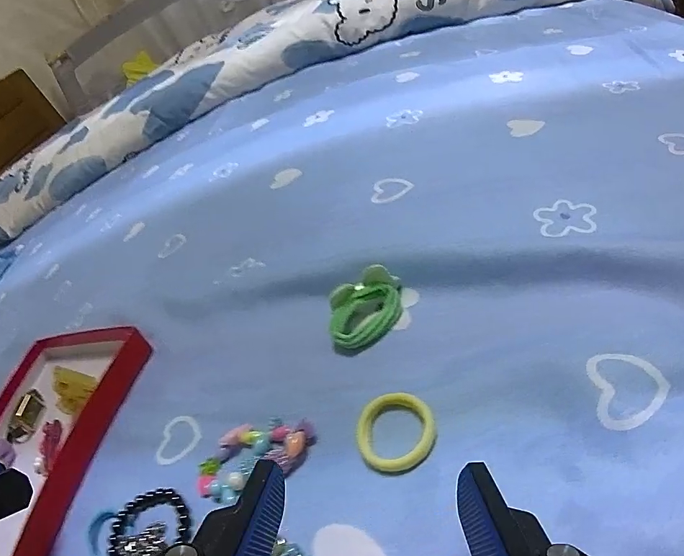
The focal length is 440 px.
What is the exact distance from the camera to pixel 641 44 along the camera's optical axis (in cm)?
44.2

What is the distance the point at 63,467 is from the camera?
0.792 feet

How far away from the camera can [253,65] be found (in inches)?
34.84

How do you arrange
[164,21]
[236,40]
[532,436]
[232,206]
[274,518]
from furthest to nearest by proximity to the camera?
[164,21] → [236,40] → [232,206] → [532,436] → [274,518]

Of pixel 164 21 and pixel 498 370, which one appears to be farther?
pixel 164 21

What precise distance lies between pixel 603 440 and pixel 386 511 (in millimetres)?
93

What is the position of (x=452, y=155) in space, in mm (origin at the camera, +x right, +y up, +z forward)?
(94, 110, 372)

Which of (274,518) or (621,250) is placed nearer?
(274,518)

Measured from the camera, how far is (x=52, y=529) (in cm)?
21.7

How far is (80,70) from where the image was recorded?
1.53 metres

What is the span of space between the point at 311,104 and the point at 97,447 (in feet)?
1.81

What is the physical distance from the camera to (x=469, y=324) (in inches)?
8.78

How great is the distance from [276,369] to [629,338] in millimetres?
194

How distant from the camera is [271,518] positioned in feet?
0.32

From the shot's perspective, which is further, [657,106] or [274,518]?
[657,106]

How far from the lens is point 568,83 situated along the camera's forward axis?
0.41m

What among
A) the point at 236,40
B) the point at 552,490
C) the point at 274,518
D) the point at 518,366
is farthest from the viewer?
the point at 236,40

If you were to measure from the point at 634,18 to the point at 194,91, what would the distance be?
0.90 meters

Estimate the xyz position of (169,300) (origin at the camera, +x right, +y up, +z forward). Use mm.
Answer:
(-154, -16, 376)

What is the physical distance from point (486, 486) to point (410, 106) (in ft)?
1.55

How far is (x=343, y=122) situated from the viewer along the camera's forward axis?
53.0 cm

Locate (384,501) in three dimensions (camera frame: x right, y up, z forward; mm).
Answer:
(17, -91, 165)

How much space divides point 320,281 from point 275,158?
270 mm
